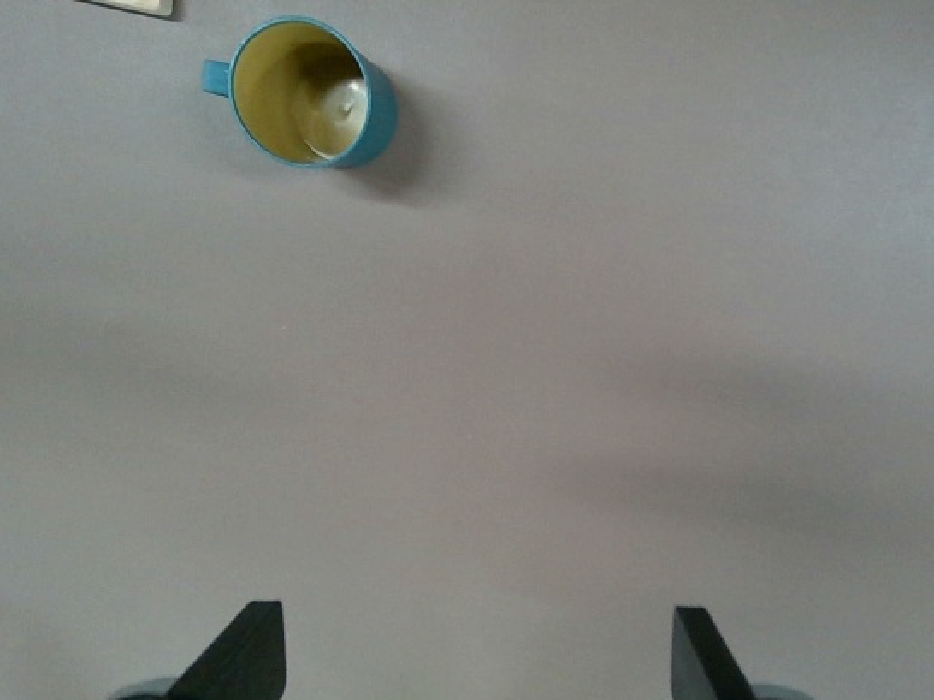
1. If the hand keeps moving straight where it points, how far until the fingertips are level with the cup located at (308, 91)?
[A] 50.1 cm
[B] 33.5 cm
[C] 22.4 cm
B
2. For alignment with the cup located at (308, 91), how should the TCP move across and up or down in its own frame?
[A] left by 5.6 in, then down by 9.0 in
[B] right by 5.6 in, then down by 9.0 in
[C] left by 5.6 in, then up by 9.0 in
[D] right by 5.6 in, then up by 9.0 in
C
